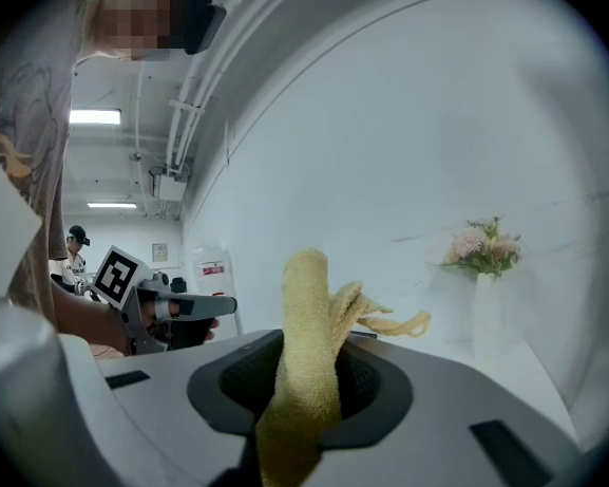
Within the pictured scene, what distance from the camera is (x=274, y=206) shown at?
34.38 inches

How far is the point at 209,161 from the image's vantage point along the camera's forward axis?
2.056m

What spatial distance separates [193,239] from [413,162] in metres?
3.492

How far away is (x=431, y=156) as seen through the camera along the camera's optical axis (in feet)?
1.179

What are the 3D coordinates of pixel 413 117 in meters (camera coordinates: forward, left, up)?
(0.378, -0.348, 0.407)

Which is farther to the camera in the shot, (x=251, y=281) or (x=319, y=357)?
(x=251, y=281)

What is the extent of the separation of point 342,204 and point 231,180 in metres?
1.233

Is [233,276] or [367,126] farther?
[233,276]

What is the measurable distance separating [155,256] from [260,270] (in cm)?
495.0

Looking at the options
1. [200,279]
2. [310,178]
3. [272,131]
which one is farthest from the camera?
[200,279]

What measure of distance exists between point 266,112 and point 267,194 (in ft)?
2.313

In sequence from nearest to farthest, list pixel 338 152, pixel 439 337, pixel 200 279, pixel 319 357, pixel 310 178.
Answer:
1. pixel 319 357
2. pixel 439 337
3. pixel 338 152
4. pixel 310 178
5. pixel 200 279

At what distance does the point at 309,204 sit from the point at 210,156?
225.5 centimetres

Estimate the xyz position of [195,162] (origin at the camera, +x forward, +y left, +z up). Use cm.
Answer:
(282.7, 231.6, 175.8)

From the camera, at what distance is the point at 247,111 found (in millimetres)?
1241

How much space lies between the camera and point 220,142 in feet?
5.743

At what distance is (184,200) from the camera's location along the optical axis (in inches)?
147.85

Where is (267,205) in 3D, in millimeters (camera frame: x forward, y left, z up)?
(929, 221, 228)

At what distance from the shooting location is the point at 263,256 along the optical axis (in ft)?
3.146

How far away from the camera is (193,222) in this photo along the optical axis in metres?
2.785

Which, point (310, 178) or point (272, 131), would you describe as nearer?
point (310, 178)

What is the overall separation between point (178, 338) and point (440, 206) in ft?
2.050

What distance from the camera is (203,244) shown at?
4.269ft
